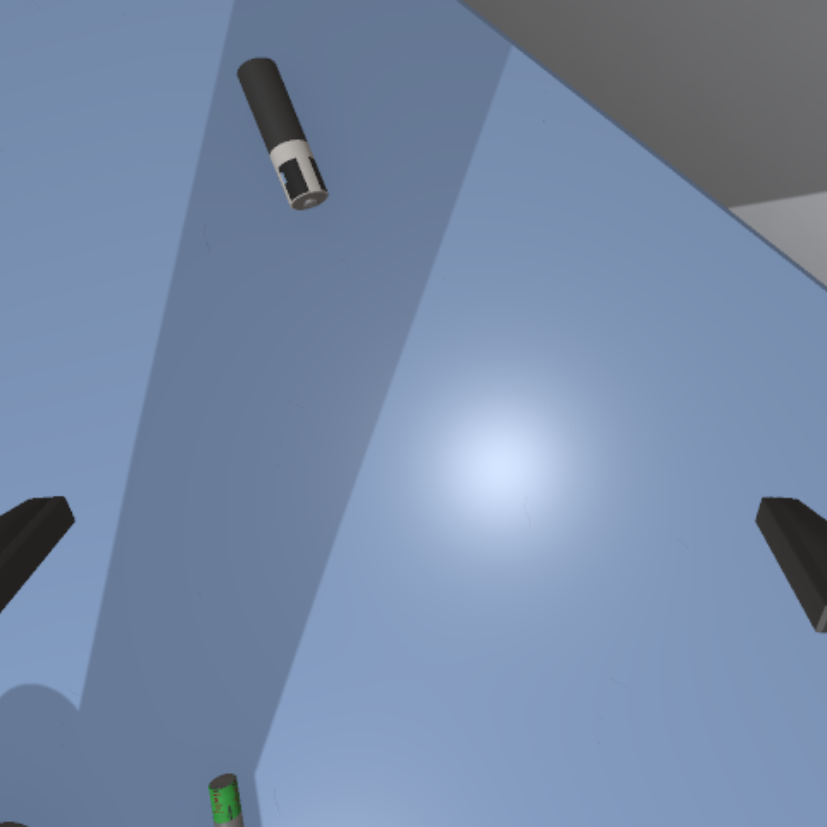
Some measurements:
<question>What do the fingertips have to move, sideways, up/down and forward/back, to reach the battery located at x=281, y=133 (inches)? Return JSON. Count right and down and forward as positive.</question>
<answer>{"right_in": -2.3, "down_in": -1.1, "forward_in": 6.4}</answer>
<question>the surface at x=2, y=19 relative to the jaws, all three axes please
Give it in inches. Return JSON. Use signs: + is right and down and forward.</question>
<answer>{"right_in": -6.9, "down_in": -2.4, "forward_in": 8.5}</answer>
<question>Of the surface at x=100, y=498 and the surface at x=276, y=621, which is nearer to your fingertips? Return JSON.</question>
<answer>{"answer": "surface at x=276, y=621"}</answer>
